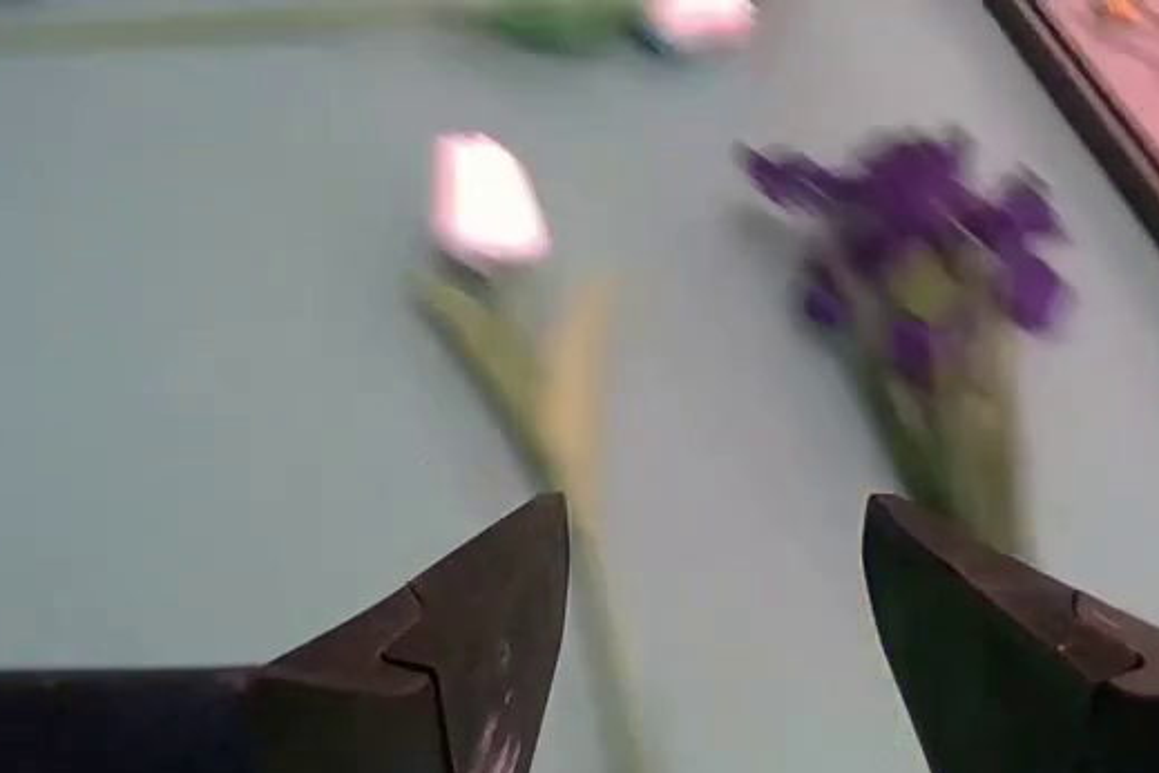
The white tulip seen at (487, 202) is approximately 3.5 cm in width.
In camera coordinates, the white tulip seen at (487, 202) has a depth of 23.8 cm.
The vector from the white tulip seen at (487, 202) to the purple bloom seen at (910, 224) has a length of 13.9 cm.
The purple bloom seen at (910, 224) sits 23.9 cm from the camera.
